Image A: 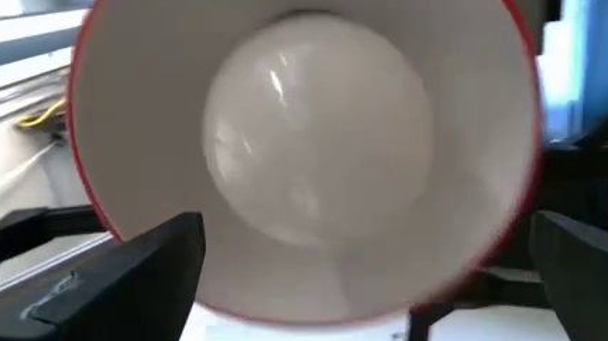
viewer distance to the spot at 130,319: 0.08 m
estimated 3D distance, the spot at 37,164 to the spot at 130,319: 3.00 m
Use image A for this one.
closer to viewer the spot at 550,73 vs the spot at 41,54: the spot at 41,54
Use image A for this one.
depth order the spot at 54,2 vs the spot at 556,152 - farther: the spot at 54,2
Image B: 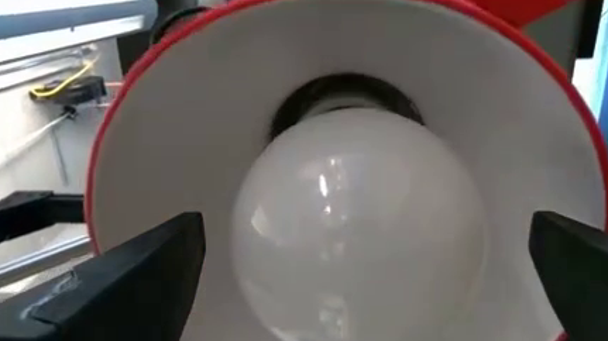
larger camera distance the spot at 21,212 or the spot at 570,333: the spot at 21,212
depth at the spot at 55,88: 2.63 m
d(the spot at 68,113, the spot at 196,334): 3.03 m
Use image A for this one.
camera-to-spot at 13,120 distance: 2.53 m
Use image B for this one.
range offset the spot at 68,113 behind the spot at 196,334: 2.67 m
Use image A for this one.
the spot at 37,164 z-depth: 2.67 m
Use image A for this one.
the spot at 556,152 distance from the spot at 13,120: 2.75 m
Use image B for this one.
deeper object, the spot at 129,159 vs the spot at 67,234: the spot at 67,234
